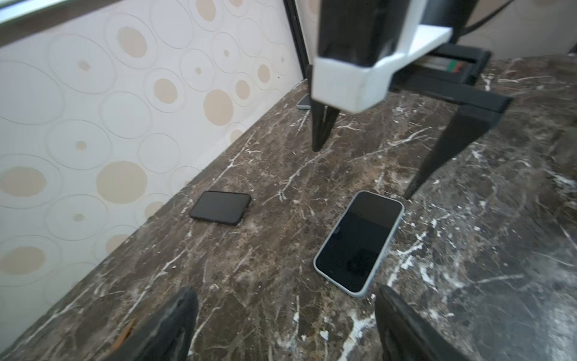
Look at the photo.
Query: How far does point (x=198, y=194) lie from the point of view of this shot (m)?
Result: Around 0.535 metres.
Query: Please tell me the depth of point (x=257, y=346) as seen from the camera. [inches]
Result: I'd estimate 9.9 inches.
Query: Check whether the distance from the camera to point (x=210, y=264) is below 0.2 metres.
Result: Nope.
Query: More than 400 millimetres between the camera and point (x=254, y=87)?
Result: Yep.
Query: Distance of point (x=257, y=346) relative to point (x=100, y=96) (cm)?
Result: 57.2 centimetres or so.
